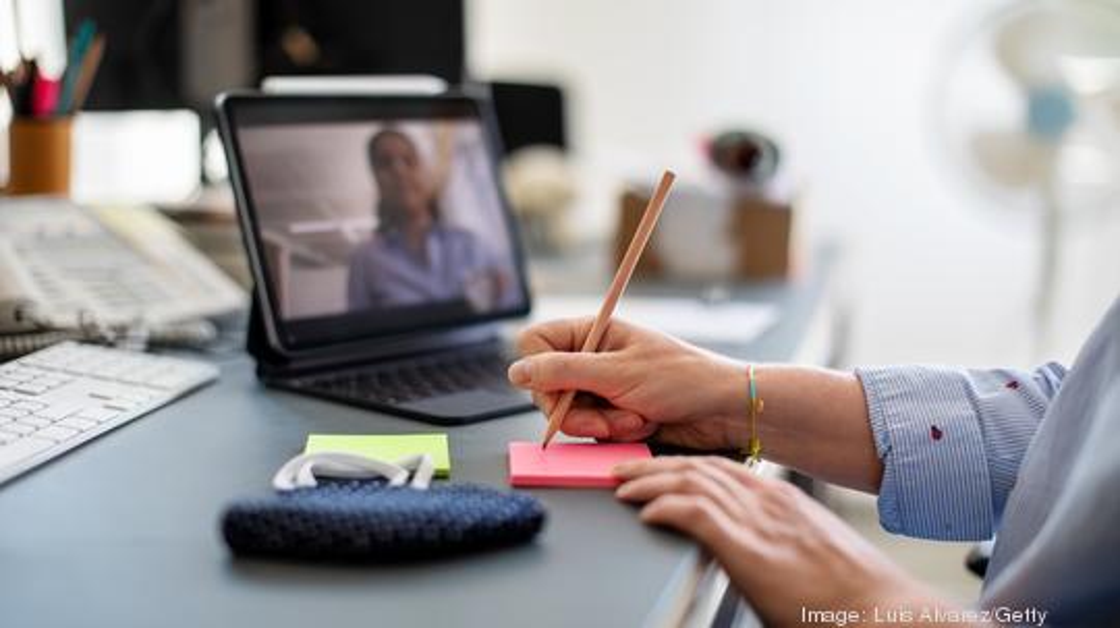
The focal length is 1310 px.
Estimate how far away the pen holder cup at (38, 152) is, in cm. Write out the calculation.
Opposite edges: (38, 119), (38, 194)
Physical size ≈ 7.9 cm
Size in pixels = 194 - 119 = 75 px
Depth = focal length · physical size / size in pixels = 1310 · 7.9 / 75 = 138.0 cm
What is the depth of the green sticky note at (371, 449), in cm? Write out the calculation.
Opposite edges: (303, 451), (449, 451)
Physical size ≈ 9.7 cm
Size in pixels = 449 - 303 = 146 px
Depth = focal length · physical size / size in pixels = 1310 · 9.7 / 146 = 87.0 cm
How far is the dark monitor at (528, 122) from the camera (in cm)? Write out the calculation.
Opposite edges: (496, 117), (566, 117)
Physical size ≈ 14.5 cm
Size in pixels = 566 - 496 = 70 px
Depth = focal length · physical size / size in pixels = 1310 · 14.5 / 70 = 271.4 cm
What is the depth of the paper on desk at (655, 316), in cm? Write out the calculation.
Opposite edges: (534, 313), (774, 325)
Physical size ≈ 28.1 cm
Size in pixels = √((774 - 534)² + (325 - 313)²) = 240 px
Depth = focal length · physical size / size in pixels = 1310 · 28.1 / 240 = 153.4 cm
